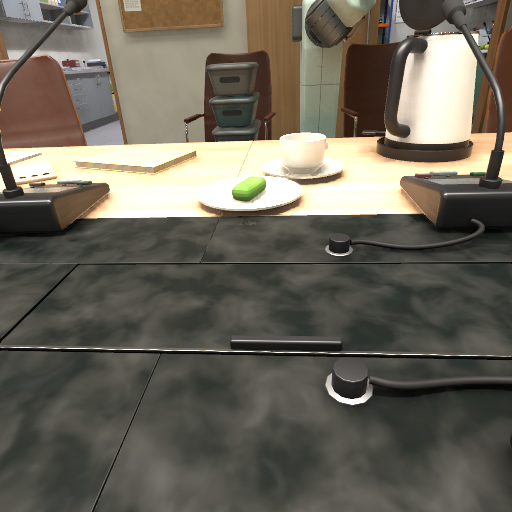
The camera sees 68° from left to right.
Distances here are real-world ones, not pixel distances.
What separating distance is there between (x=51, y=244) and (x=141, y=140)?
143.66 inches

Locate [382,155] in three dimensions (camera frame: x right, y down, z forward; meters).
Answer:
(0.254, -0.202, 0.763)

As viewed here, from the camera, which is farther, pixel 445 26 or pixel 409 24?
pixel 445 26

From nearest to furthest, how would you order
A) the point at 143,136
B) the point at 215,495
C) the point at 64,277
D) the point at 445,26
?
the point at 215,495 → the point at 64,277 → the point at 143,136 → the point at 445,26

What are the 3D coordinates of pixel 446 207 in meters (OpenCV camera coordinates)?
(0.211, -0.054, 0.419)

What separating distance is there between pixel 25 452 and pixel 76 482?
40 mm

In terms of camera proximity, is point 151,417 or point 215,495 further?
point 151,417

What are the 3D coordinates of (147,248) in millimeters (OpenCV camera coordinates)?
(-124, -9, 434)

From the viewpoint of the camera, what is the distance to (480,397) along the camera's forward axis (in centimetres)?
22.8

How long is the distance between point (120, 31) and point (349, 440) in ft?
13.110

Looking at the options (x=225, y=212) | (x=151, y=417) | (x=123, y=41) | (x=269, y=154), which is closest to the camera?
(x=151, y=417)

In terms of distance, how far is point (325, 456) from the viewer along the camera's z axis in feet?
0.653

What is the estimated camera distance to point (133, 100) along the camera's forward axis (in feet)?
11.914

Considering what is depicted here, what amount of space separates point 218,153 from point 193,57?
119.31 inches

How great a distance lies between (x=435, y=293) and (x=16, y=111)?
5.313ft

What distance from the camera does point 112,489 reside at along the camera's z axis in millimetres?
189

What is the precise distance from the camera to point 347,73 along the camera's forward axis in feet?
7.979

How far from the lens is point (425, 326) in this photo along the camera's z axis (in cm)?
28.9

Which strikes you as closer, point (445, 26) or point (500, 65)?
point (500, 65)

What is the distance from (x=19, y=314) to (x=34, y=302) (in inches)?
0.72

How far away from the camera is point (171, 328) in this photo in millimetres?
301

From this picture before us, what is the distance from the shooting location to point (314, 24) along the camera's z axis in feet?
2.962

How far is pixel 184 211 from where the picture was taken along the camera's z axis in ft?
1.762
